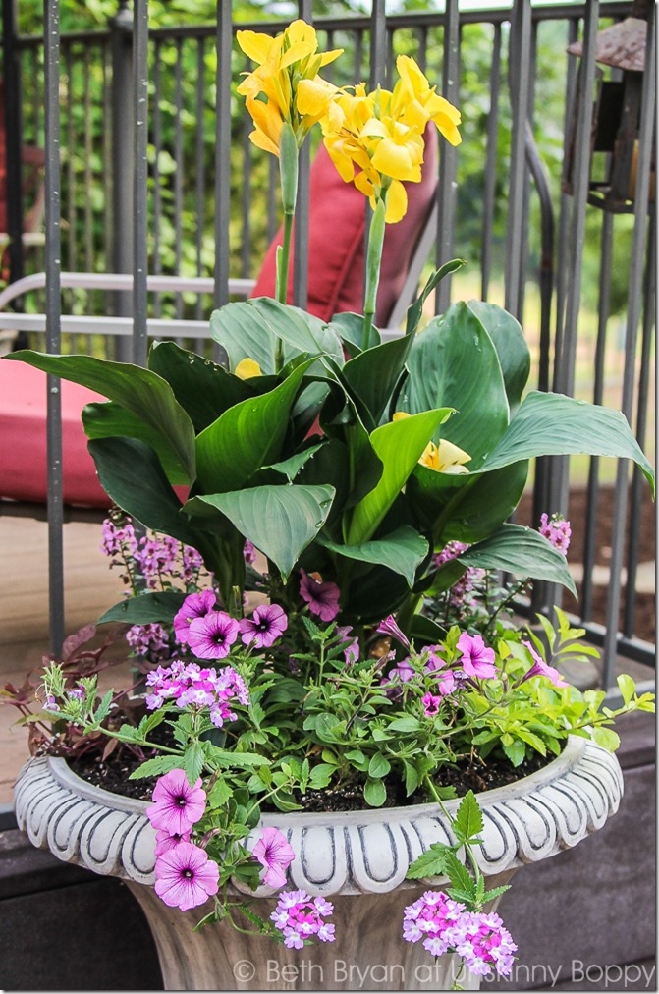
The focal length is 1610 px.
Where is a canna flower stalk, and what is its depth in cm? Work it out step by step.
Pixel: (286, 109)
Edges: (284, 303), (291, 24)
Apparent size = √((291 - 284)² + (303 - 24)²) = 279 px
Actual size ≈ 24.1 cm
Distance from the camera = focal length · actual size / apparent size = 1610 · 24.1 / 279 = 139.1 cm
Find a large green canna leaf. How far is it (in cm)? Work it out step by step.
Pixel: (460, 381)
Edges: (439, 319), (479, 467)
Apparent size = √((479 - 439)² + (467 - 319)²) = 153 px
Actual size ≈ 14.5 cm
Distance from the camera = focal length · actual size / apparent size = 1610 · 14.5 / 153 = 152.6 cm
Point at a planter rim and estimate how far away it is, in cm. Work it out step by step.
Pixel: (360, 815)
Edges: (67, 788), (579, 759)
Apparent size = √((579 - 67)² + (788 - 759)²) = 513 px
Actual size ≈ 46.1 cm
Distance from the camera = focal length · actual size / apparent size = 1610 · 46.1 / 513 = 144.7 cm
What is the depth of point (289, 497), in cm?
135.6
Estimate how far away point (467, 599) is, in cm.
166.4
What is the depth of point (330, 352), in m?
1.504
